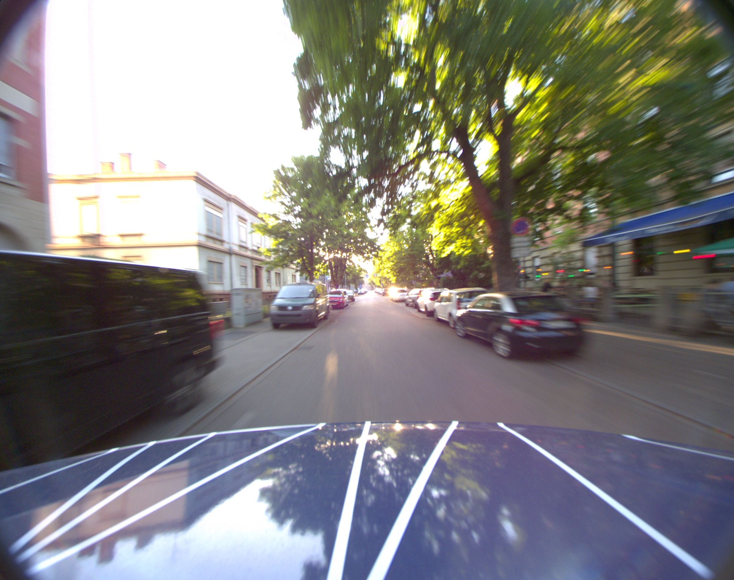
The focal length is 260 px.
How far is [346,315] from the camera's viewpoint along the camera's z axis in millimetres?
16541

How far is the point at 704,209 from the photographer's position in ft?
34.5

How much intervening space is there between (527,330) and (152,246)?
22309mm

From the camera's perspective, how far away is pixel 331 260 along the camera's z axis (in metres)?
26.7

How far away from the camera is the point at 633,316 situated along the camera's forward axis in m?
10.0

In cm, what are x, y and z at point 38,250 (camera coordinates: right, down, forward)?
(-1186, -152, 925)

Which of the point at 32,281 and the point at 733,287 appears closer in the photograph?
the point at 32,281

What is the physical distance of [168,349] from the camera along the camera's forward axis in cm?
310

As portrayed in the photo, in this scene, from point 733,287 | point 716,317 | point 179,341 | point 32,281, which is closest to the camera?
point 32,281

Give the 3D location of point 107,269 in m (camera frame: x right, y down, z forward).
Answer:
(-11.40, -1.02, 11.25)

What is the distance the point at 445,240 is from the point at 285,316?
9.19 meters

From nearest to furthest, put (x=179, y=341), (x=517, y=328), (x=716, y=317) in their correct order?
(x=179, y=341) → (x=517, y=328) → (x=716, y=317)

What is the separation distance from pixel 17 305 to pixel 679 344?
12.1 m

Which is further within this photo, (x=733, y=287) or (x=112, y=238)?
(x=112, y=238)

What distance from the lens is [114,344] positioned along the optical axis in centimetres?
246

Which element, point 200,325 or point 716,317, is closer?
point 200,325

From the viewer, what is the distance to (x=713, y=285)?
9.90 meters

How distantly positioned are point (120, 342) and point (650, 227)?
18.1 meters

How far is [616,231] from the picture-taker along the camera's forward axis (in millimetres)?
14157

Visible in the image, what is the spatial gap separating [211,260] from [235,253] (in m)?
2.86

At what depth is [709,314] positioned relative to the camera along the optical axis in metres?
6.29

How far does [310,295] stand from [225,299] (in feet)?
41.4

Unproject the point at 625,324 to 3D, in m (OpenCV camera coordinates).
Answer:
(8.60, 1.07, 8.62)
